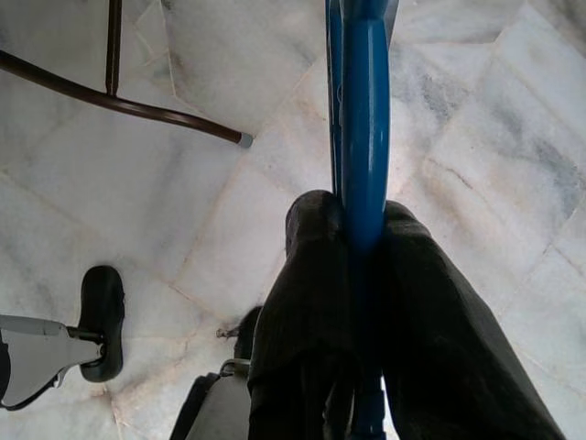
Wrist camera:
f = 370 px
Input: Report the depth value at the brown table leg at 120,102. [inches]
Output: Around 20.9 in.
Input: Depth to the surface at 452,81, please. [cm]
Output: Approximately 70.3 cm.
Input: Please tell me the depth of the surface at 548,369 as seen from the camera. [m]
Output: That's 0.666 m.
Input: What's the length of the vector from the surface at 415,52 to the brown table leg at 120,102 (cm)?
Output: Somewhere around 53.2 cm.
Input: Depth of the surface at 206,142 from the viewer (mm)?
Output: It's 659 mm away.
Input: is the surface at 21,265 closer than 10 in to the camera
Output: No
